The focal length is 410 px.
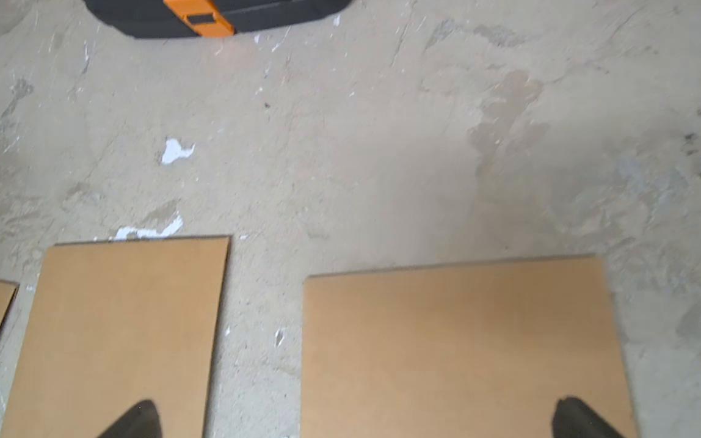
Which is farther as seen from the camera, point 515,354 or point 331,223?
point 331,223

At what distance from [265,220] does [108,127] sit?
0.192 meters

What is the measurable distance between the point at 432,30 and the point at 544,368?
0.219 metres

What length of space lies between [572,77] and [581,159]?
52mm

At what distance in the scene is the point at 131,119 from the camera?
1.190ft

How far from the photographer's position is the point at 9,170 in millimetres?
395

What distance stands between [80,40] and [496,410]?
0.486 metres

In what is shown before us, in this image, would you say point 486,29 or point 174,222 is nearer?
point 486,29

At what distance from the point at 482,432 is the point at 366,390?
2.53 inches

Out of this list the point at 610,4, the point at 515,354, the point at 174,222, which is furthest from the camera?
the point at 174,222

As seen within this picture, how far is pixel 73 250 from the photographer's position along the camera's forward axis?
1.121 feet

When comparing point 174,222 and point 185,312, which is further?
point 174,222

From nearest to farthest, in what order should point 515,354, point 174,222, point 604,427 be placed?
point 604,427, point 515,354, point 174,222

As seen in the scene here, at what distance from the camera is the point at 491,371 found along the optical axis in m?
0.226

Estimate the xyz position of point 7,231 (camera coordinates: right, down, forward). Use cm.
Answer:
(-30.8, 0.9, 37.3)

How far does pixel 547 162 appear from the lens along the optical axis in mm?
247

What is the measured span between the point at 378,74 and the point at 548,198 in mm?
143

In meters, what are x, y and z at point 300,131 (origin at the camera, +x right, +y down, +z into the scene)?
(-0.037, -0.062, 0.306)

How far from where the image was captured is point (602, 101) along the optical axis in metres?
0.246

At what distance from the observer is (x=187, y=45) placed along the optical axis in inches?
14.44

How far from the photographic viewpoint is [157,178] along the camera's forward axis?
33.6 centimetres

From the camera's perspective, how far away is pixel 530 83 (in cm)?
26.3

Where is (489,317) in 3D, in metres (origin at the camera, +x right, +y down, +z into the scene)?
(0.078, 0.050, 0.233)
